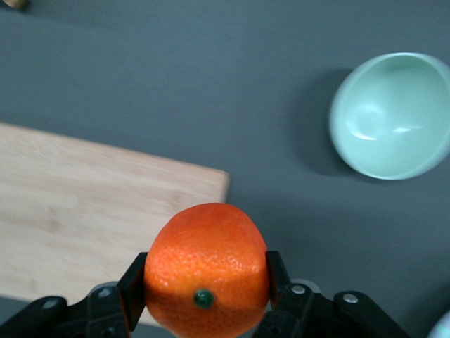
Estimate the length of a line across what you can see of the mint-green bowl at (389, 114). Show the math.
Actual span ≈ 13.6 cm
Edge pixels: (389, 53), (389, 179)
Span in pixels = 179 - 53 = 126 px
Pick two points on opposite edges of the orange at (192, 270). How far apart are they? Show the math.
Actual span ≈ 6.1 cm
Edge pixels: (144, 270), (267, 270)
Span in pixels = 267 - 144 = 123 px
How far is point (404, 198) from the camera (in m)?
0.366
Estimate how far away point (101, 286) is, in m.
0.116
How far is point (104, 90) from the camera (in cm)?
34.0
